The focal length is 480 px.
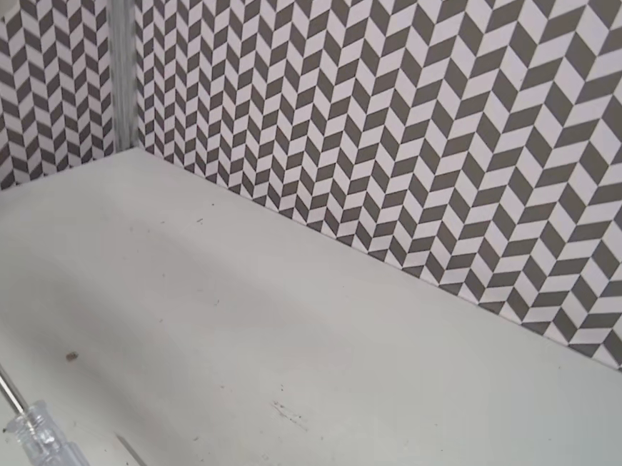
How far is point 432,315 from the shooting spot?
0.572 metres

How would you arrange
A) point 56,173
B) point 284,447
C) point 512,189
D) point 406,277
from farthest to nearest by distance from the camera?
point 56,173 → point 406,277 → point 512,189 → point 284,447

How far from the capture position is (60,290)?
47.9 centimetres

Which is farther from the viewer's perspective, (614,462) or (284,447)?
(614,462)

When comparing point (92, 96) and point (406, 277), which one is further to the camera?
point (92, 96)

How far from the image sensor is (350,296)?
0.572 metres

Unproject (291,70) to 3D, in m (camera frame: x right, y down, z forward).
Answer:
(-0.030, -0.193, 0.648)

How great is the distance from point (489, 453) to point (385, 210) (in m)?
0.305

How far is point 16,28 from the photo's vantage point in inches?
25.33

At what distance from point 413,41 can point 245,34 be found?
222mm

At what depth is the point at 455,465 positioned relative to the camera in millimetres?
394

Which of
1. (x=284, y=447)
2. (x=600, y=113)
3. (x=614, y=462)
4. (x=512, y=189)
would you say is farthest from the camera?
(x=512, y=189)

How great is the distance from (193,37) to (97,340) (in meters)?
0.462

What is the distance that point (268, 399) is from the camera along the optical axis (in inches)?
16.15

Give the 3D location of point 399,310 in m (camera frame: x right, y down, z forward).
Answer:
(0.095, 0.086, 0.567)

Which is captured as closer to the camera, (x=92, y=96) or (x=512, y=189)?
(x=512, y=189)

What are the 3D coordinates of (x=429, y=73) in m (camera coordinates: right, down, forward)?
(0.119, -0.157, 0.574)

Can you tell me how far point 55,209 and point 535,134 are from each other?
1.894ft

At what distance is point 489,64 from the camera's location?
54.6 cm

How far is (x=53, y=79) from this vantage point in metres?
0.716

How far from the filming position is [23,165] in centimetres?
70.8

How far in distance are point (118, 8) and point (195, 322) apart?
0.536m
